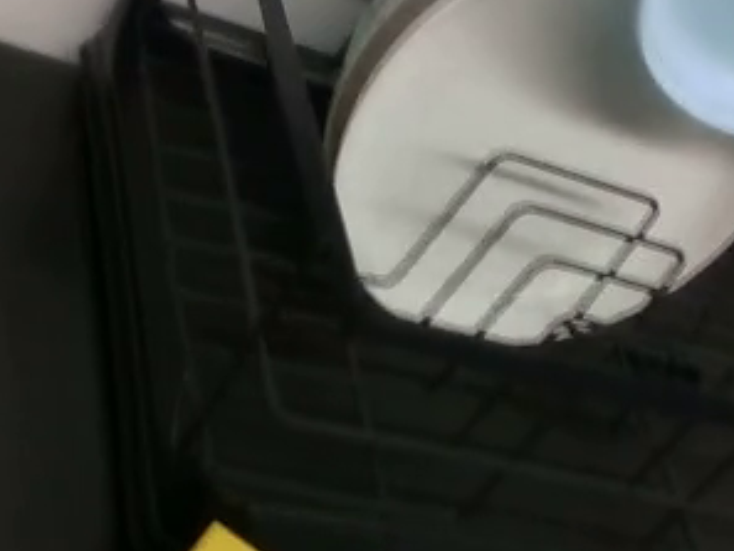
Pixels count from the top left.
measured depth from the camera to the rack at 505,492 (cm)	58.9
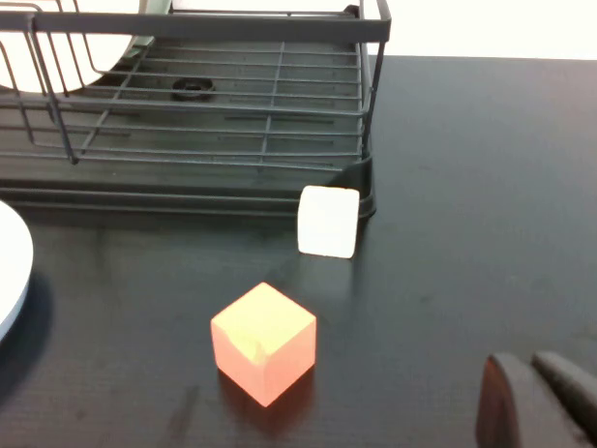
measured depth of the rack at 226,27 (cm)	34.3
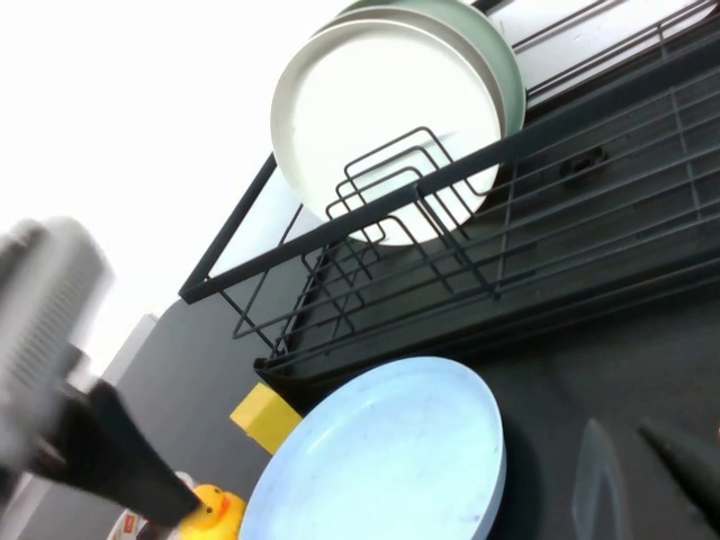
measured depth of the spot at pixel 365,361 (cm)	51.3
